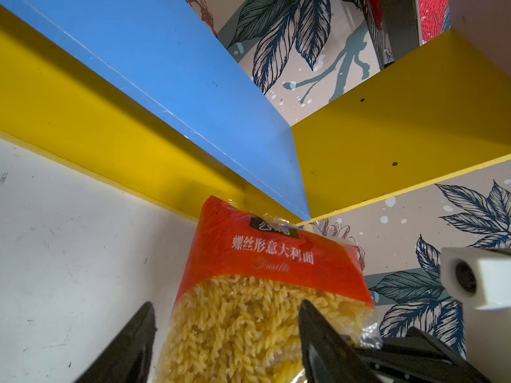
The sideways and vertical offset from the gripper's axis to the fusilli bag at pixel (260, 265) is 3 centimeters to the right and 5 centimeters down.
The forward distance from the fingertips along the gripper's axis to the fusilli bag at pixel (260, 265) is 8 centimeters.
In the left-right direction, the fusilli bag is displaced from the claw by 3 centimeters to the right.
